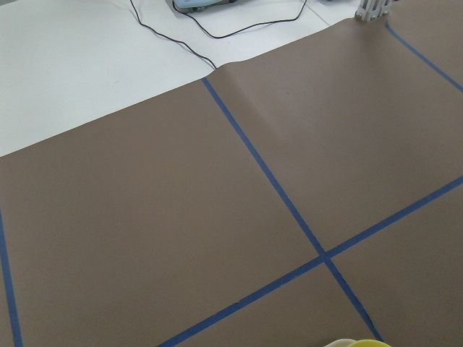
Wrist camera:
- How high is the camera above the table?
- approx. 0.458 meters
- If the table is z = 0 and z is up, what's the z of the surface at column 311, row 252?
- approx. 0.000 meters
